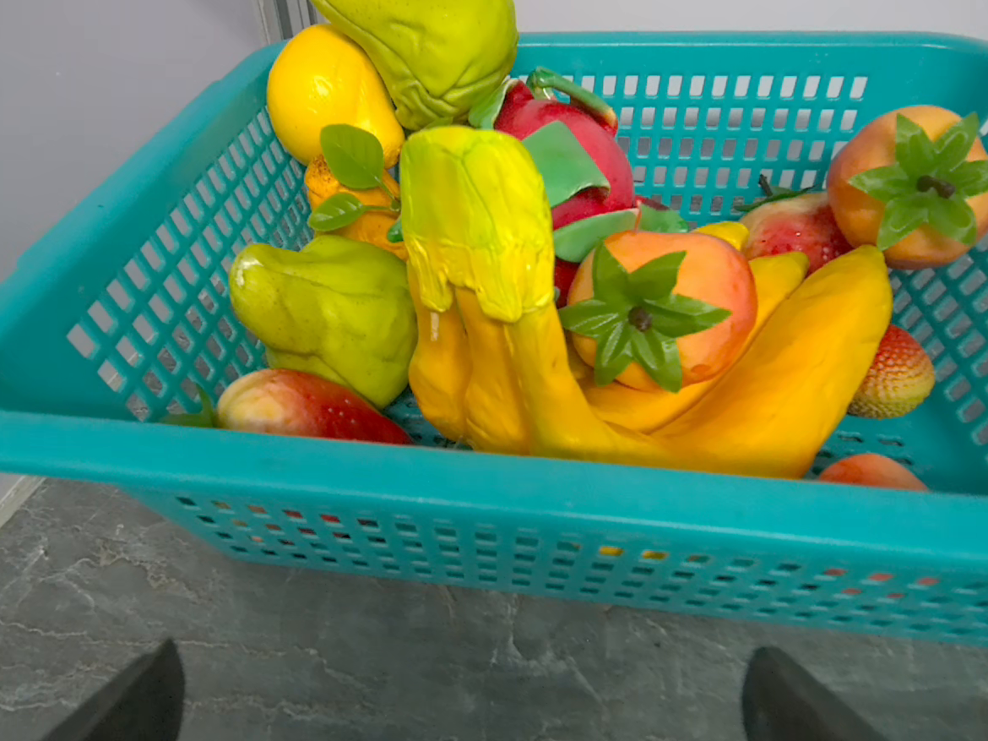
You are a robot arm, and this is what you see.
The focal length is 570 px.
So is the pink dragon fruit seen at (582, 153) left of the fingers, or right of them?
right
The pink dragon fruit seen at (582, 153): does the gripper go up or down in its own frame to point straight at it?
up
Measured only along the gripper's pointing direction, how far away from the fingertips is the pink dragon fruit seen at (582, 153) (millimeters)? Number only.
150
